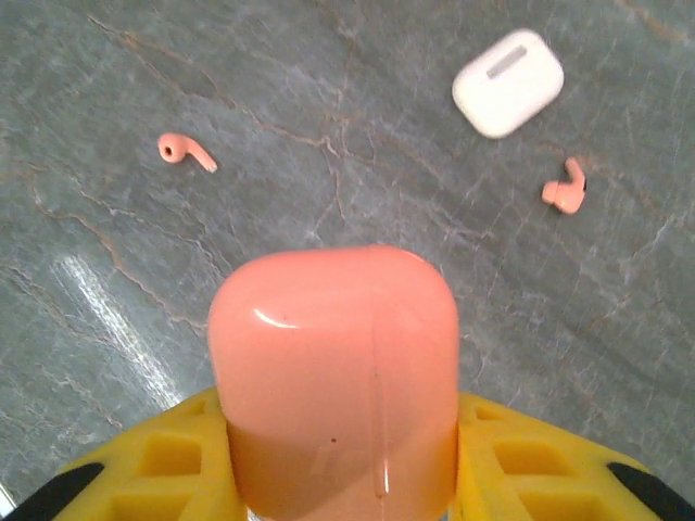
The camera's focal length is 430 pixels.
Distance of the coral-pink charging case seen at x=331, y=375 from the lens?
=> I'd say 67 mm.
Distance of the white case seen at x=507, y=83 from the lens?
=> I'd say 228 mm.
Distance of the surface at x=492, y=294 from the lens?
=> I'd say 239 mm.
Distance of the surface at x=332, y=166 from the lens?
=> I'd say 240 mm.
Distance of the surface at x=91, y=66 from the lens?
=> I'd say 236 mm.
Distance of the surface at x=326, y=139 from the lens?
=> I'd say 241 mm.
